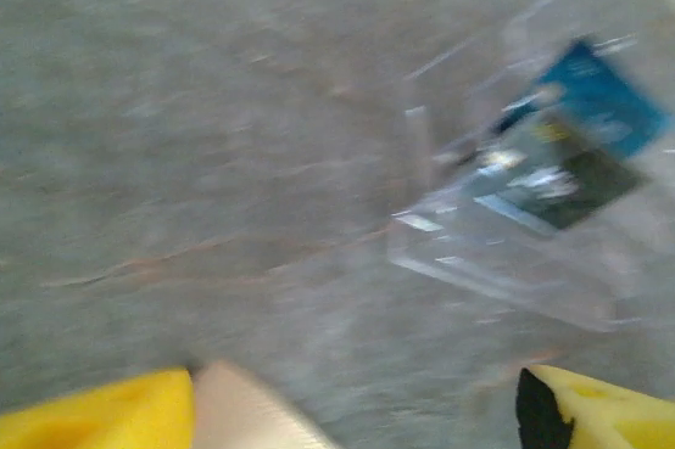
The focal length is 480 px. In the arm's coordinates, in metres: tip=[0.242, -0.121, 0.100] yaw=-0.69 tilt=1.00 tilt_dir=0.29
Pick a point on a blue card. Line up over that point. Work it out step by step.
Blue card: at (604, 100)
Where the gripper would land: (207, 387)
Offset right in the image ~ 0.138 m
Offset up in the image ~ 0.117 m
Image right, in the arm's axes = (cos(yaw), sin(yaw)) = (cos(-0.69), sin(-0.69)) = (0.771, -0.637)
Image up, in the arm's axes = (-sin(yaw), cos(yaw)) = (0.637, 0.771)
Move = offset right * image right + offset up * image up = 0.138 * (0.771, -0.637) + 0.117 * (0.637, 0.771) = (0.181, 0.002) m
New position = tip + move = (0.242, -0.121) + (0.181, 0.002) = (0.423, -0.119) m
Distance to move = sqrt(0.181**2 + 0.002**2) = 0.181 m
Lined up already (within 0.02 m)? 0.181 >= 0.02, so no
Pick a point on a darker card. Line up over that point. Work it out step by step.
Darker card: at (562, 184)
Where the gripper would land: (207, 387)
Offset right in the image ~ 0.147 m
Offset up in the image ~ 0.089 m
Image right, in the arm's axes = (cos(yaw), sin(yaw)) = (cos(-0.69), sin(-0.69)) = (0.771, -0.637)
Image up, in the arm's axes = (-sin(yaw), cos(yaw)) = (0.637, 0.771)
Move = offset right * image right + offset up * image up = 0.147 * (0.771, -0.637) + 0.089 * (0.637, 0.771) = (0.170, -0.025) m
New position = tip + move = (0.242, -0.121) + (0.170, -0.025) = (0.412, -0.146) m
Distance to move = sqrt(0.170**2 + (-0.025)**2) = 0.172 m
Lined up already (within 0.02 m)? 0.172 >= 0.02, so no
